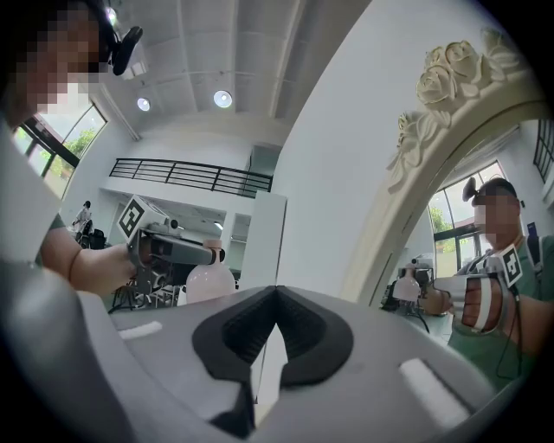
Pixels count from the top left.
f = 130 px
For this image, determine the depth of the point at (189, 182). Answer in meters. 3.141
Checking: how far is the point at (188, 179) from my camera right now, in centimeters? 314.9
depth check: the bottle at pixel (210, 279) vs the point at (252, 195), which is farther point at (252, 195)
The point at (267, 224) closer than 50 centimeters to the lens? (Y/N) N
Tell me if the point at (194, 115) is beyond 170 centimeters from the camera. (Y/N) Y
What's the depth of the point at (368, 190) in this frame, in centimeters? 19.8
